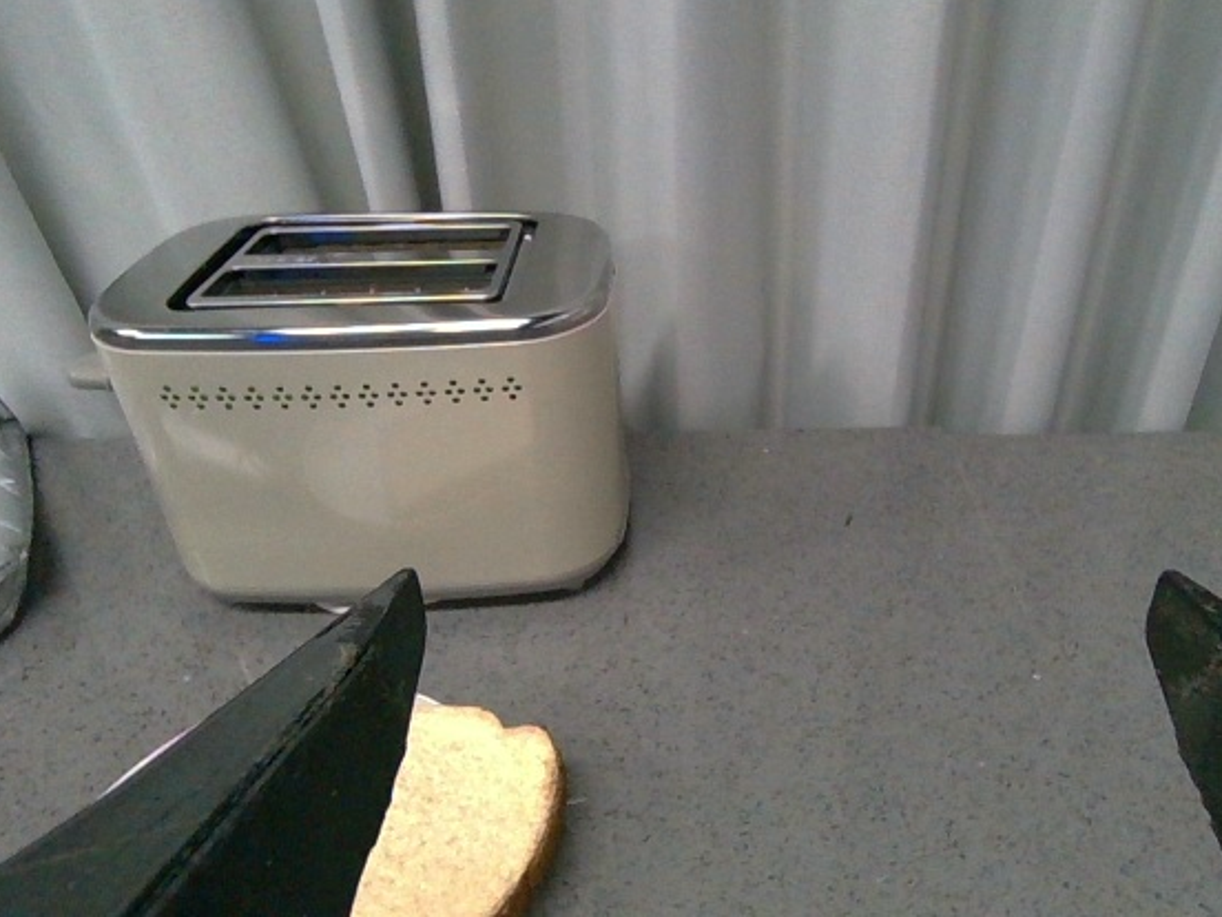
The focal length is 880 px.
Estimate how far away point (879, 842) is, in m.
0.37
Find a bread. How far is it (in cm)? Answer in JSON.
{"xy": [463, 818], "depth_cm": 35.0}
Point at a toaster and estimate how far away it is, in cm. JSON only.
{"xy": [361, 408], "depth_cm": 41.5}
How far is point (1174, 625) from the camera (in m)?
0.09
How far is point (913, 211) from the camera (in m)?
0.57
